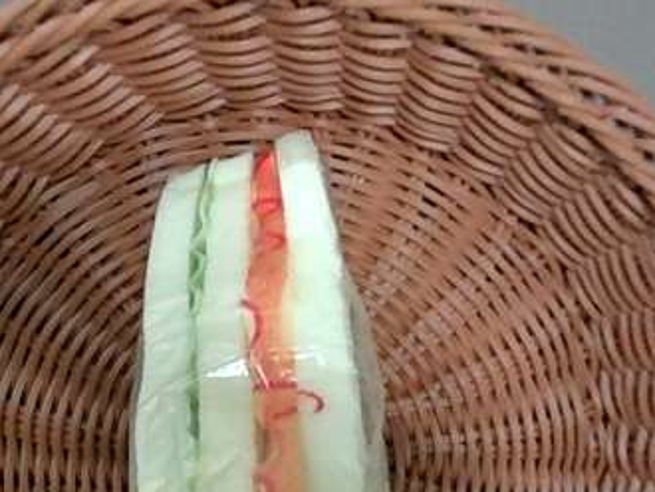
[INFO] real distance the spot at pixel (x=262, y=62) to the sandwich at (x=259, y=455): 4.6 inches
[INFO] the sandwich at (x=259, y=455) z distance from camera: 6.1 inches
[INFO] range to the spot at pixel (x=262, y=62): 8.8 inches
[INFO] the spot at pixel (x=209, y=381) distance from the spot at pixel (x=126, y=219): 3.7 inches
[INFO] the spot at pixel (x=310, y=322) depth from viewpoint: 6.6 inches
